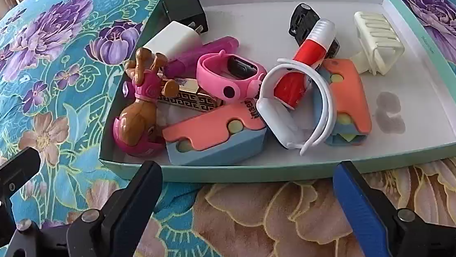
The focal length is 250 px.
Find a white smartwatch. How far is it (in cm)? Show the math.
Pixel: (273, 111)
Edges: (267, 125), (326, 82)
Span in the image = √((326 - 267)² + (125 - 82)²) = 73 px
True span ≈ 4.6 cm
Depth = focal length × true span / span in the image = 250 × 4.6 / 73 = 15.8 cm
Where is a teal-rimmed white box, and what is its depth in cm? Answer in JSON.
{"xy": [442, 124], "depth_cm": 17.3}
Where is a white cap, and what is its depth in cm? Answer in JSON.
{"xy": [323, 33], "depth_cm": 18.2}
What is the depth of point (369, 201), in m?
0.08
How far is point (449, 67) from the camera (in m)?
0.18
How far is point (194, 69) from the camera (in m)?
0.21
